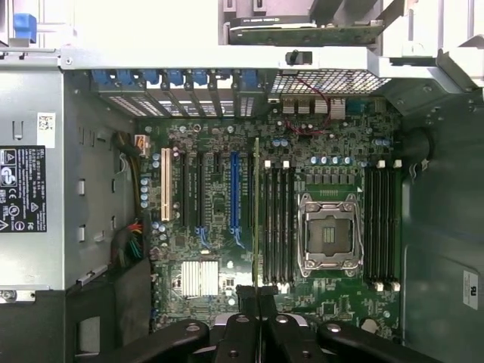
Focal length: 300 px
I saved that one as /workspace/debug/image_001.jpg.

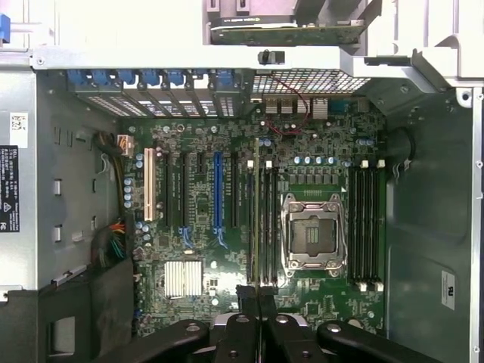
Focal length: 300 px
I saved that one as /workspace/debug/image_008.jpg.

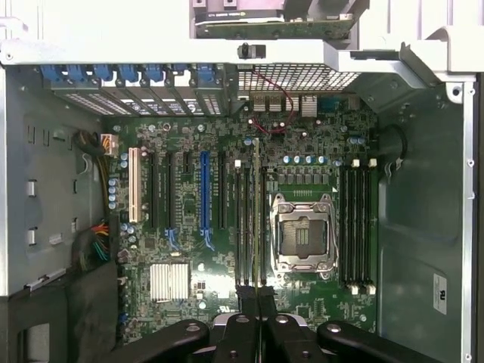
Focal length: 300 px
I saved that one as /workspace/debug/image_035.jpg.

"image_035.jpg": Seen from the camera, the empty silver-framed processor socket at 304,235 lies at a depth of 35 cm.
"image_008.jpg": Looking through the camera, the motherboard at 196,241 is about 36 cm away.
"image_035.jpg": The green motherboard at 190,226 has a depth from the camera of 35 cm.
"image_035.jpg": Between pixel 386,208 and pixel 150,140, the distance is 29 cm.
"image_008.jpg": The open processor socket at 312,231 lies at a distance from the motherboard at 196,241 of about 14 cm.
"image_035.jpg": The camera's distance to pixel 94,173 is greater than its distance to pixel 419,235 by 6 cm.
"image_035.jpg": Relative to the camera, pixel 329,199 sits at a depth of 35 cm.
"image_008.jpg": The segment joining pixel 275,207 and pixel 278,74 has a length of 16 cm.
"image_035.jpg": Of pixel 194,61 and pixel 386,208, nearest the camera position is pixel 194,61.
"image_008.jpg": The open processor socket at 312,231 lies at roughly 36 cm from the camera.
